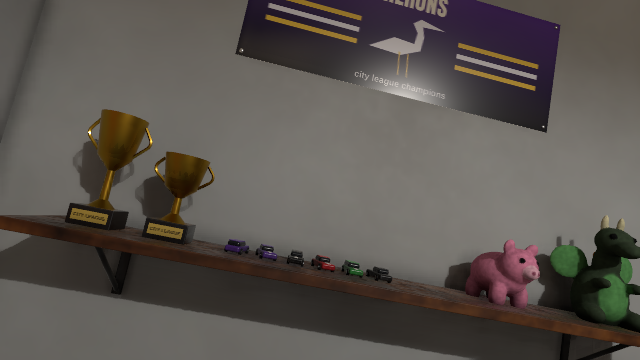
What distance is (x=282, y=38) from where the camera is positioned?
2.908 feet

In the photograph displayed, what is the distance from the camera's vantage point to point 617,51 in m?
1.016

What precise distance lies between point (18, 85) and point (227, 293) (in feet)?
2.057

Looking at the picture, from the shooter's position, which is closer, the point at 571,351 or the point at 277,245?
the point at 277,245

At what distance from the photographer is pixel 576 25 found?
1.006 m

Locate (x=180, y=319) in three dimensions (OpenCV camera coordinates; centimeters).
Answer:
(-29.6, 29.6, 79.7)

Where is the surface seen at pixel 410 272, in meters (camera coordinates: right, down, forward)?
(0.212, 0.216, 0.876)

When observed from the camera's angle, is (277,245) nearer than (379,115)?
Yes

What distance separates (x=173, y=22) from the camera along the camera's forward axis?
0.855 meters

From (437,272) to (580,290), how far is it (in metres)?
0.299

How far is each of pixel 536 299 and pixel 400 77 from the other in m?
0.635

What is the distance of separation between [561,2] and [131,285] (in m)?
1.275

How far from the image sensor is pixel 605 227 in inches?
32.42

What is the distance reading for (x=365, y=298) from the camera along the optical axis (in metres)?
0.856

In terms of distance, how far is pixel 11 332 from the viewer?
0.750 metres

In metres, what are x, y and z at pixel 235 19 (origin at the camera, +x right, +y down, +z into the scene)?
(-0.197, -0.375, 0.876)

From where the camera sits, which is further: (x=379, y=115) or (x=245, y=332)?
(x=379, y=115)

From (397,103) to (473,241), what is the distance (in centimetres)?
38.1

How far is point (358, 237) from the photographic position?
86.7 cm

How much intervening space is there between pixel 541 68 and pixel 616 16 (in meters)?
0.287

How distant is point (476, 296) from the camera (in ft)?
2.661
